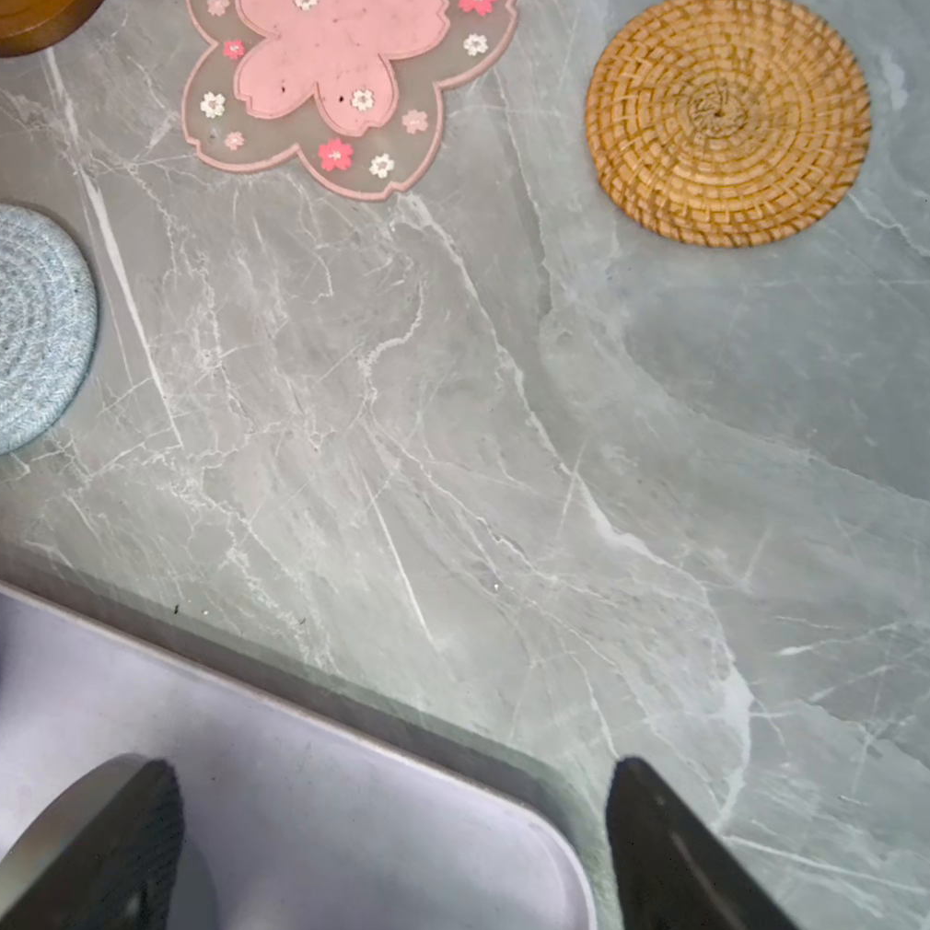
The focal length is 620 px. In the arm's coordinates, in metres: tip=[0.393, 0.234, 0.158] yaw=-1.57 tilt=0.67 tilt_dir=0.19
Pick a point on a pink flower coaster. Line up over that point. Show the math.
Pink flower coaster: pixel (349, 15)
Where the gripper would land: (441, 656)
Offset right in the image: about -0.035 m
Offset up in the image: about 0.259 m
Image right, in the arm's axes = (cos(yaw), sin(yaw)) = (cos(-1.57), sin(-1.57)) = (0.001, -1.000)
Image up, in the arm's axes = (-sin(yaw), cos(yaw)) = (1.000, 0.001)
Move = offset right * image right + offset up * image up = -0.035 * (0.001, -1.000) + 0.259 * (1.000, 0.001) = (0.259, 0.035) m
New position = tip + move = (0.393, 0.234) + (0.259, 0.035) = (0.652, 0.269) m
Distance to move = sqrt(0.259^2 + 0.035^2) = 0.261 m
Lined up before moving (within 0.02 m)? 0.261 >= 0.02, so no
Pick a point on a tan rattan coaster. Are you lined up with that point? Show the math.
Tan rattan coaster: pixel (729, 88)
Where the gripper would land: (441, 656)
Offset right in the image: about 0.120 m
Offset up in the image: about 0.206 m
Image right, in the arm's axes = (cos(yaw), sin(yaw)) = (cos(-1.57), sin(-1.57)) = (0.001, -1.000)
Image up, in the arm's axes = (-sin(yaw), cos(yaw)) = (1.000, 0.001)
Move = offset right * image right + offset up * image up = 0.120 * (0.001, -1.000) + 0.206 * (1.000, 0.001) = (0.206, -0.120) m
New position = tip + move = (0.393, 0.234) + (0.206, -0.120) = (0.599, 0.114) m
Distance to move = sqrt(0.206^2 + (-0.120)^2) = 0.238 m
Lined up (within 0.02 m)? 0.238 >= 0.02, so no
